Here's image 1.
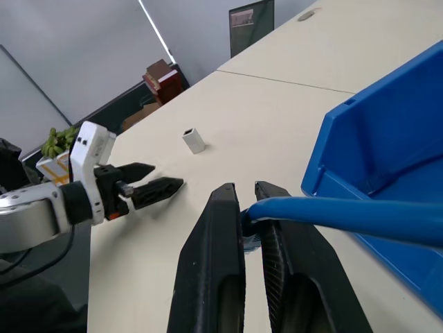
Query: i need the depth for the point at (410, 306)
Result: Approx. 15 cm.
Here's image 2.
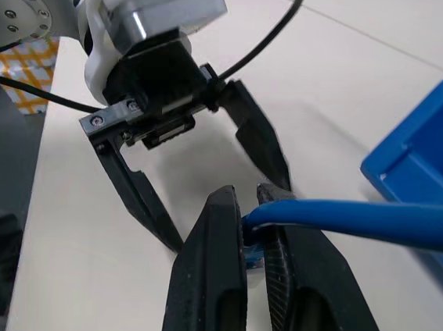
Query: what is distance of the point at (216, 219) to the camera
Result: Approx. 7 cm.
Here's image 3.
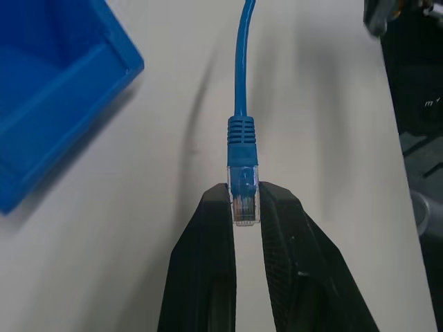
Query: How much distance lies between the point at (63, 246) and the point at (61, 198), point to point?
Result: Approx. 3 cm.
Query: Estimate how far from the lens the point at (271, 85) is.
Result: Approx. 23 cm.
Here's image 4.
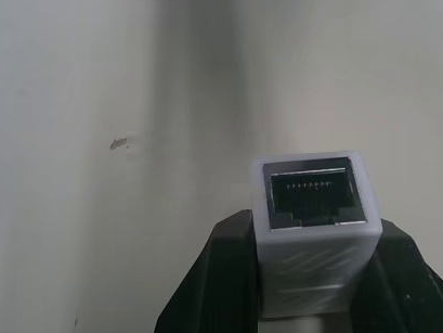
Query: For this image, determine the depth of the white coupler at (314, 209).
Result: Approx. 7 cm.
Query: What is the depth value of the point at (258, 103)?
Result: Approx. 13 cm.
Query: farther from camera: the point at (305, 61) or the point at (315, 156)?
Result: The point at (305, 61).
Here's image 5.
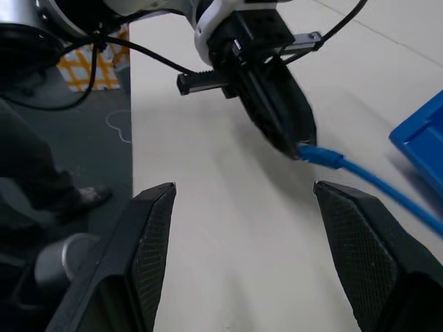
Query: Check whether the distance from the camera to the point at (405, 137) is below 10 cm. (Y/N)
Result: N.
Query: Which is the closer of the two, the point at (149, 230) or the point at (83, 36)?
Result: The point at (149, 230).
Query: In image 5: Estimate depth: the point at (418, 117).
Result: Approx. 20 cm.
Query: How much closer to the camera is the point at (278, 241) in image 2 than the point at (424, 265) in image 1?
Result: 6 cm.
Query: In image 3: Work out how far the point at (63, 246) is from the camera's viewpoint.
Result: Approx. 14 cm.
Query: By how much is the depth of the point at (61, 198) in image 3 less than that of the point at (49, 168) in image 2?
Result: 13 cm.
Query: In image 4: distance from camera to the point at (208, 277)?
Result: Approx. 7 cm.
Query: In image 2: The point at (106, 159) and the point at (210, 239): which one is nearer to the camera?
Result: The point at (210, 239).
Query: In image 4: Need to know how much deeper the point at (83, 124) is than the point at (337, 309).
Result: Approx. 4 cm.
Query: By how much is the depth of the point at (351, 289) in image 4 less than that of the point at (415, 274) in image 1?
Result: 5 cm.
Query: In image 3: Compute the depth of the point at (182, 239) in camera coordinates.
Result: Approx. 7 cm.
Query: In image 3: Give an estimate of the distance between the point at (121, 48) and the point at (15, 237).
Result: Approx. 12 cm.
